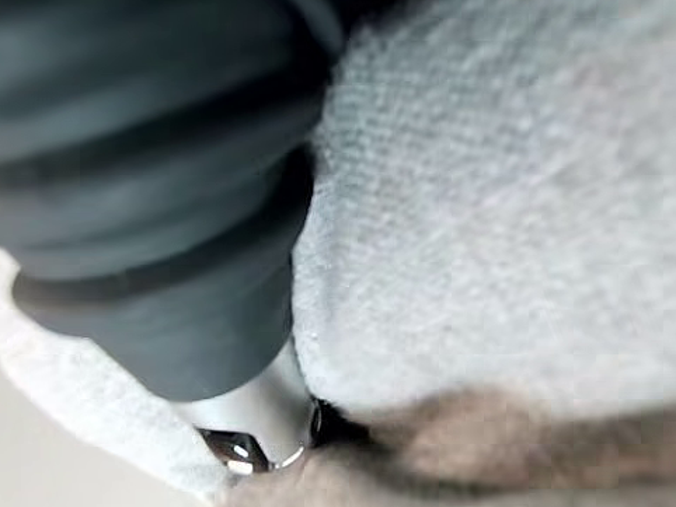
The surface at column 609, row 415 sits 5.6 centimeters from the camera.
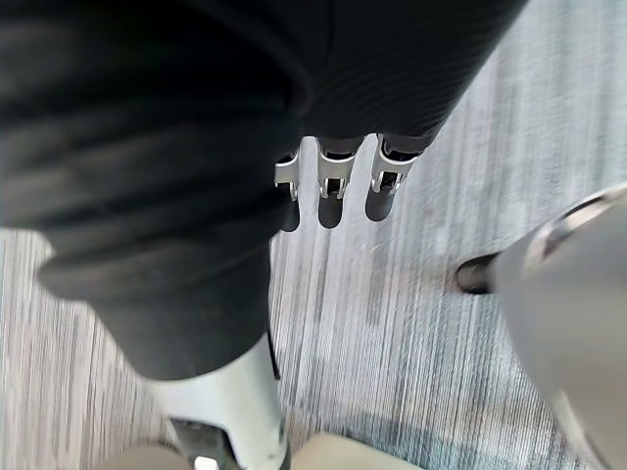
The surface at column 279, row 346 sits 65.1 centimeters from the camera.
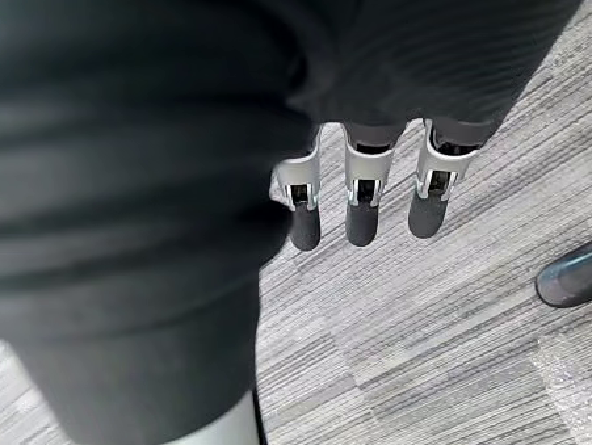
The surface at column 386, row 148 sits 14.5 centimeters from the camera.
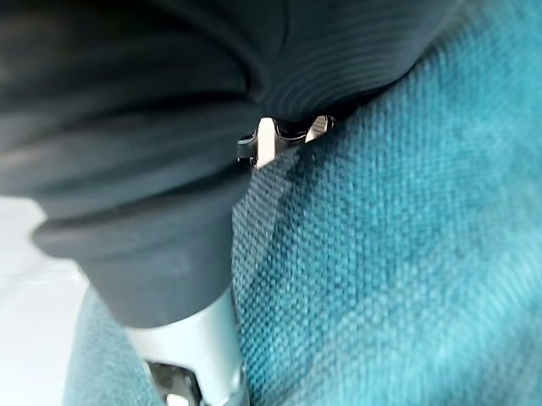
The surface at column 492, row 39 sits 9.2 centimeters from the camera.
